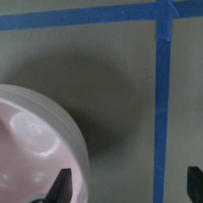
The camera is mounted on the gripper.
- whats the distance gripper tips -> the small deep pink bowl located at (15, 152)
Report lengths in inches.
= 4.0
